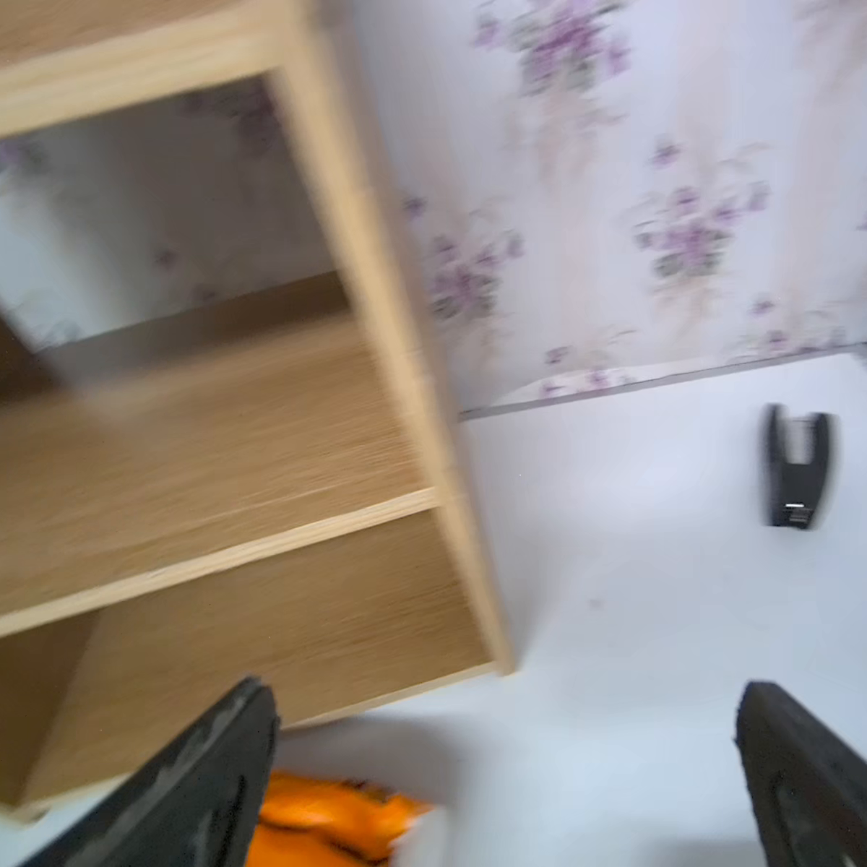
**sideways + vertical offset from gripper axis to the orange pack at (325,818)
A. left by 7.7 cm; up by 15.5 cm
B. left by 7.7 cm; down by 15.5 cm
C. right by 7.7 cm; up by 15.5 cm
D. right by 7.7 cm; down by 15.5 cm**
B

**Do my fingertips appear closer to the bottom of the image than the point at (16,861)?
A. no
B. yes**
A

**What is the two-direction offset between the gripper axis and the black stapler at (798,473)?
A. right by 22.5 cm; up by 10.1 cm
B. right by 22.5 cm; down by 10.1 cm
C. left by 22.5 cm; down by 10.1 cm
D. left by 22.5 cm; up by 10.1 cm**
B

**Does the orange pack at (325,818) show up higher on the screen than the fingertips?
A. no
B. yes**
A

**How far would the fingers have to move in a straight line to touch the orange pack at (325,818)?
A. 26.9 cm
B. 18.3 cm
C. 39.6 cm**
B

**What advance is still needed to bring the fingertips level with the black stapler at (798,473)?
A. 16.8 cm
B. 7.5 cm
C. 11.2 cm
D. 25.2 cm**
D

